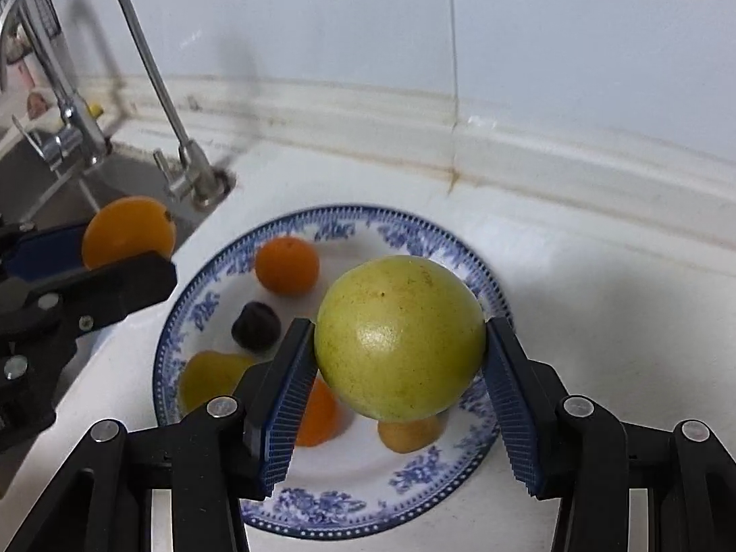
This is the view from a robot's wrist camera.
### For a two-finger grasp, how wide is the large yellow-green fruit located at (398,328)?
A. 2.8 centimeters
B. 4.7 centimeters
B.

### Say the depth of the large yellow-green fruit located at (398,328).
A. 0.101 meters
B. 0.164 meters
A.

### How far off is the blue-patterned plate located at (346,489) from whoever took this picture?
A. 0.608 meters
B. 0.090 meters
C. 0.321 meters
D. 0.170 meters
D.

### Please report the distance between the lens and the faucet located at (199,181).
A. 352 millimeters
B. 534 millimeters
A.

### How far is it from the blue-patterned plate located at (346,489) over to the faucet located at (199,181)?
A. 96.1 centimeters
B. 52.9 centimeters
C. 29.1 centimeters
C.

